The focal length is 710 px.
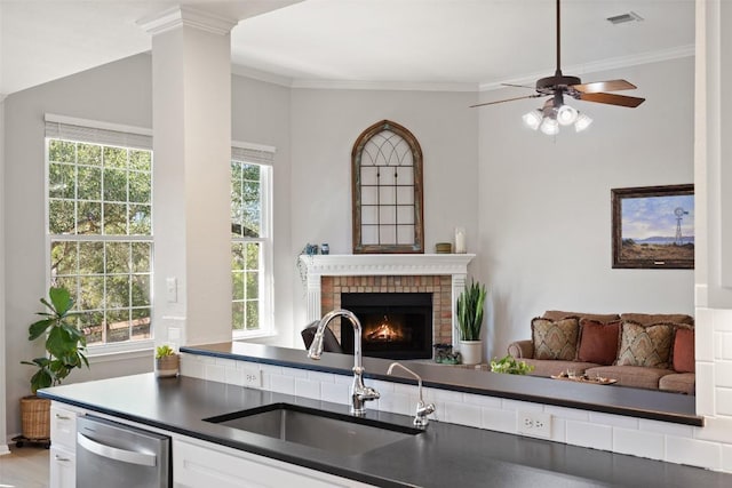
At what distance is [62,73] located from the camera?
4715 mm

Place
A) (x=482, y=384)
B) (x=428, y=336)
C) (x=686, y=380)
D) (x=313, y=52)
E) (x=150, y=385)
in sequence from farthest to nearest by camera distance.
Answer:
1. (x=428, y=336)
2. (x=313, y=52)
3. (x=686, y=380)
4. (x=150, y=385)
5. (x=482, y=384)

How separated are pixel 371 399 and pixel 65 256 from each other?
13.3ft

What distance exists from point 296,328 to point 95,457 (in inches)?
188

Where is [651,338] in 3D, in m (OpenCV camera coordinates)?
(2.45, 0.81, 6.07)

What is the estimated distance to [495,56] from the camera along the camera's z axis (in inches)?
264

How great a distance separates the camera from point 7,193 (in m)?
5.32

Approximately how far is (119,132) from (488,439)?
4.78 m

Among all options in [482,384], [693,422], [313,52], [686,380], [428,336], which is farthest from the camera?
[428,336]

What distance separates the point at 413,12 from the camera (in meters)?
5.40

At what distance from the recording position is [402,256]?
744cm

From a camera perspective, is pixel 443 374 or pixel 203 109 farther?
pixel 203 109

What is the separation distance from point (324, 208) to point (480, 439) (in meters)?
5.49

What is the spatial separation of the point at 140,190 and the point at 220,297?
115 inches

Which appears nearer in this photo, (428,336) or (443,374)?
(443,374)

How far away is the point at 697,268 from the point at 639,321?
16.3 feet

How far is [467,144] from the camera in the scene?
7750mm

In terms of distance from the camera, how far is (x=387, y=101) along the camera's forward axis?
764 centimetres

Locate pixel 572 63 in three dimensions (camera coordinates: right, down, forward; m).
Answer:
(2.04, -1.79, 6.99)

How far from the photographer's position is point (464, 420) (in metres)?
2.32

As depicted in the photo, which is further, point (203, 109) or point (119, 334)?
point (119, 334)

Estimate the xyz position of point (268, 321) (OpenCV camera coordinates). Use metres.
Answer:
(-1.01, 0.80, 7.29)

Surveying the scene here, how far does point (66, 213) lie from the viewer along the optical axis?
571 cm
